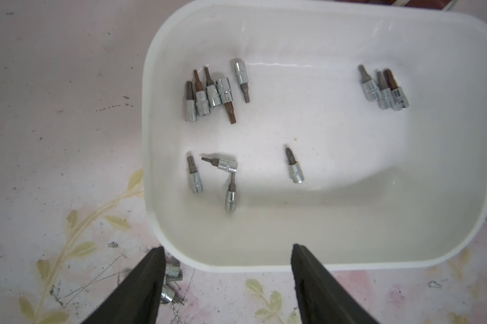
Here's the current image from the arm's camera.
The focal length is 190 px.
The lateral move that lines the hand up with the white shallow plastic storage box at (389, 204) is 16.2 cm right.
Only counting the approach direction, the white shallow plastic storage box is forward of the fingertip plane by 8.6 cm.
